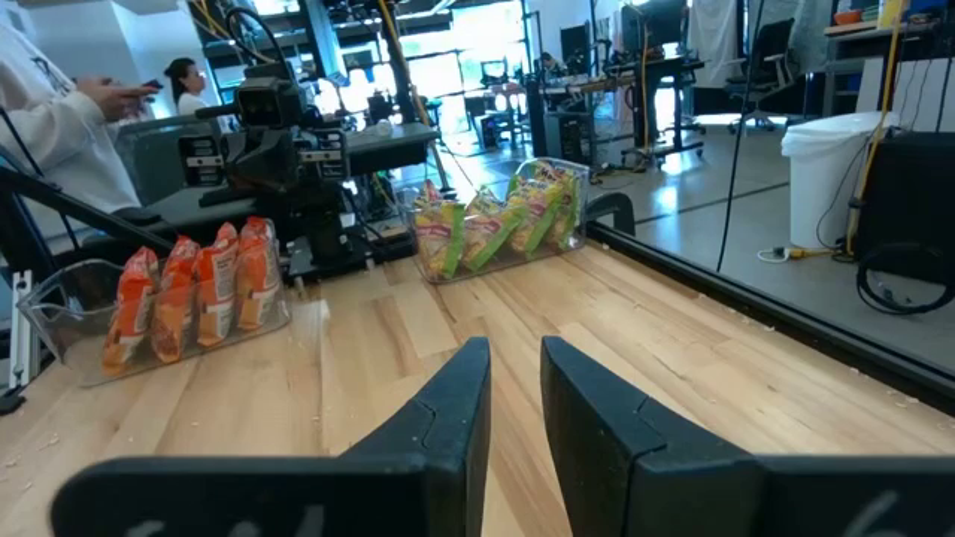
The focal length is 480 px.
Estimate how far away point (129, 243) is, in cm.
68.5
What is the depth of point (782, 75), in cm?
428.2
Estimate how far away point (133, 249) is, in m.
0.699
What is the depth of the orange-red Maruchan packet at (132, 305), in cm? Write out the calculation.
True span ≈ 15.9 cm
Endpoints: (117, 375), (145, 248)
Apparent span = √((145 − 117)² + (375 − 248)²) = 130 px
Distance = focal length × true span / apparent span = 480 × 15.9 / 130 = 58.7 cm
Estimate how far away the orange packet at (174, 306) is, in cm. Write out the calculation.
True span ≈ 15.2 cm
Endpoints: (164, 361), (187, 238)
Apparent span = √((187 − 164)² + (361 − 238)²) = 125 px
Distance = focal length × true span / apparent span = 480 × 15.2 / 125 = 58.4 cm
